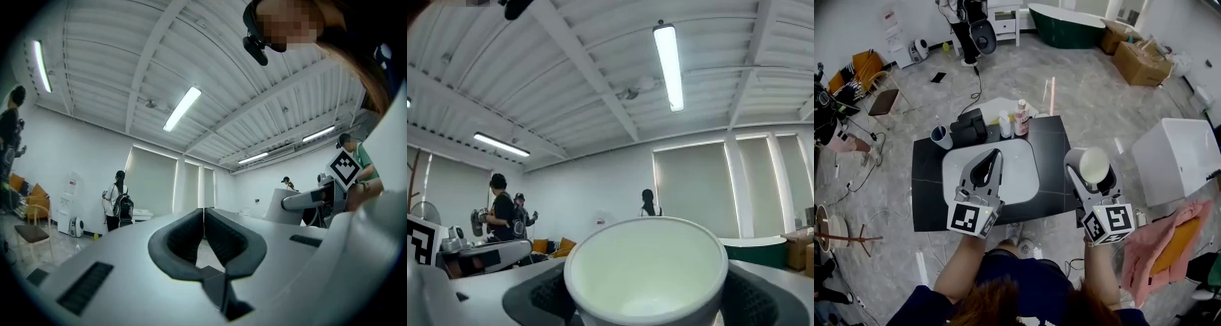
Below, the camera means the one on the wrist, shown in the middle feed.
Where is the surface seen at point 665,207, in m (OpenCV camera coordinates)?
(1.194, 0.982, 3.045)

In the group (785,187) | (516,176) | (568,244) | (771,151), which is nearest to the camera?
(785,187)

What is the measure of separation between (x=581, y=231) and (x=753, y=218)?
4.027 meters

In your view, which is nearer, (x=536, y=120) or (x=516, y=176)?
(x=536, y=120)

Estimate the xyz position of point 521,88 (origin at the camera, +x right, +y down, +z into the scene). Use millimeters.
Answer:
(-1436, -1184, 2258)

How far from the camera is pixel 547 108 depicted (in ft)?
9.010

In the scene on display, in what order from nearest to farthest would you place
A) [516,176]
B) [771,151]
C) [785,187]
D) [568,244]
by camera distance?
[785,187], [771,151], [568,244], [516,176]

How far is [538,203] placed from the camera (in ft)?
15.139

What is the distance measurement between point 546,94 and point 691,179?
3.238 m

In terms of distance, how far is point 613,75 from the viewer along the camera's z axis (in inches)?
82.62

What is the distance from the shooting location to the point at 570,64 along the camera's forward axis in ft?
6.354

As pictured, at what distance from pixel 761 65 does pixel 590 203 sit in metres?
4.317

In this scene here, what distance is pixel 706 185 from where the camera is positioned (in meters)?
2.784

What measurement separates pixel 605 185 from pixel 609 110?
180.5 centimetres

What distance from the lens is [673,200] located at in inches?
119.02

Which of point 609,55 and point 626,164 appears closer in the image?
point 609,55

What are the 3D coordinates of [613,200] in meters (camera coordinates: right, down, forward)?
(0.043, 0.874, 3.550)

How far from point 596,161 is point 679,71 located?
3022 mm

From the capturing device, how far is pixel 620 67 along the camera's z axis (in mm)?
1980

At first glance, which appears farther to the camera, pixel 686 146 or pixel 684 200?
pixel 686 146

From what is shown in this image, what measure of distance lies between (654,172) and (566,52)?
2746 mm

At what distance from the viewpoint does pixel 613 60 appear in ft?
6.141

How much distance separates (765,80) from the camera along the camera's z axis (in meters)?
1.549
